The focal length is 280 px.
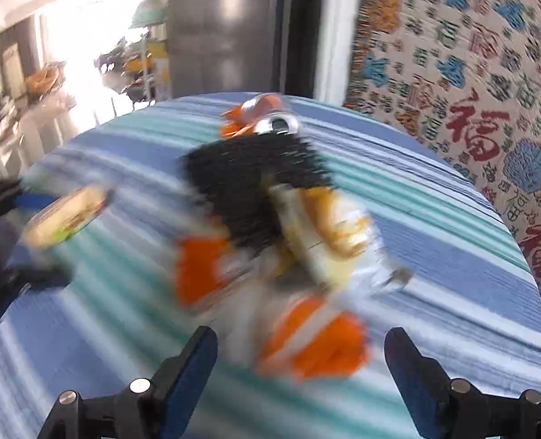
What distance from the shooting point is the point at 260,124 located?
26.2 cm

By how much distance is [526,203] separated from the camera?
1.112 feet

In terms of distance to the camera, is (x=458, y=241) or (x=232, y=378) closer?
(x=232, y=378)

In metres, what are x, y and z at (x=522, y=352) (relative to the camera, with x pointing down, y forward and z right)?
(0.094, 0.122, 0.187)

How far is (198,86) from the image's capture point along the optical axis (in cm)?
102.3

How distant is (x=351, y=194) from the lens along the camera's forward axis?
247mm

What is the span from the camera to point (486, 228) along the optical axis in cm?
21.7

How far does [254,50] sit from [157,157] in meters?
0.561

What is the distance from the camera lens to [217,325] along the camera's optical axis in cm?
15.4

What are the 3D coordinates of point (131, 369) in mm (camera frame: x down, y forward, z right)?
(85, 131, -87)

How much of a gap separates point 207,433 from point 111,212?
209 millimetres

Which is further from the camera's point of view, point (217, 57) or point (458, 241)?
point (217, 57)

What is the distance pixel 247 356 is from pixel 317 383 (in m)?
0.042

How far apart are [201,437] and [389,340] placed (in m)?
0.107

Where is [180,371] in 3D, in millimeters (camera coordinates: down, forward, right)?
(48, 76, -31)

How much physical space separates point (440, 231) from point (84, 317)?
0.298 metres

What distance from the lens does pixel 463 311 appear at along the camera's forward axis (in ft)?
0.505

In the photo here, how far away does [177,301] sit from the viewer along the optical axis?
16.7 cm

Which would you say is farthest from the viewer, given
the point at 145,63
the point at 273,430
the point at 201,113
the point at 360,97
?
the point at 145,63

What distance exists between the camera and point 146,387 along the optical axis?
0.067 m

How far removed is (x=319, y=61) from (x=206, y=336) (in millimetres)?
596

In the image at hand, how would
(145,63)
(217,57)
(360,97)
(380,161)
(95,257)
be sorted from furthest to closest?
1. (145,63)
2. (217,57)
3. (360,97)
4. (380,161)
5. (95,257)

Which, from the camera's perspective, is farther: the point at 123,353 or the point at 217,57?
the point at 217,57
